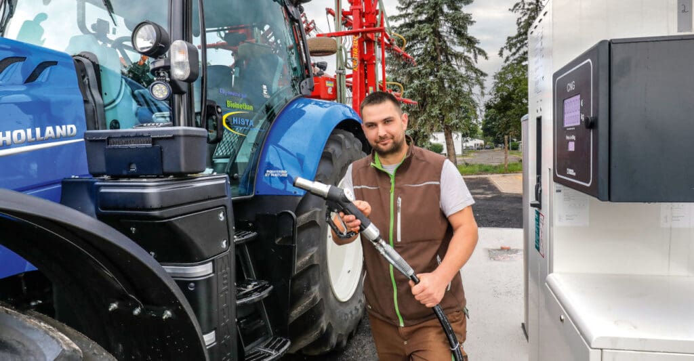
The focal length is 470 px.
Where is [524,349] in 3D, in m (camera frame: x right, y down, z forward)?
(1.30, 1.24, 3.43)

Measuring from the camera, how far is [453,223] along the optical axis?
83.1 inches

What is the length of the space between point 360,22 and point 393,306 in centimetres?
493

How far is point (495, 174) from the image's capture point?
61.4ft

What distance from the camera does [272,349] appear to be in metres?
2.51

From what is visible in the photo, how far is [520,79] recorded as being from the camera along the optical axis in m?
17.1

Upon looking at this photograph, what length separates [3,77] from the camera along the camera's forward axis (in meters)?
1.70

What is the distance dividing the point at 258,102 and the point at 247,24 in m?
0.47

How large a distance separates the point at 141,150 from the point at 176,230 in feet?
1.08

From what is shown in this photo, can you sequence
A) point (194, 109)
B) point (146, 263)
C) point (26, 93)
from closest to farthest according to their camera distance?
point (146, 263) → point (26, 93) → point (194, 109)

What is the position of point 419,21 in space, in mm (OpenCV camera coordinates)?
(3470, -7585, 22344)

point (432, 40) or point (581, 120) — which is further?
point (432, 40)

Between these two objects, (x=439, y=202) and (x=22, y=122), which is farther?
(x=439, y=202)

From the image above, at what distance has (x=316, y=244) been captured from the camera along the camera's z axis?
2873mm

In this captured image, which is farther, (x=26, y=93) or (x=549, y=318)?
(x=549, y=318)

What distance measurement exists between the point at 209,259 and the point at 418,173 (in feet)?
3.26

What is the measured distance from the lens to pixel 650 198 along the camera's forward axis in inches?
60.1

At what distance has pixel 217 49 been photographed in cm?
259

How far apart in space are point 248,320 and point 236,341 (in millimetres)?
580

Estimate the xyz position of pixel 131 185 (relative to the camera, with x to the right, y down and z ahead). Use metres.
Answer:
(-0.78, 0.02, 1.70)

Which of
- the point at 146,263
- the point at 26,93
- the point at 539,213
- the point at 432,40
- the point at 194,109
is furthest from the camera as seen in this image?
the point at 432,40

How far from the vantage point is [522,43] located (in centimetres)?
2297

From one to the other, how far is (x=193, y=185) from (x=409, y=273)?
36.4 inches
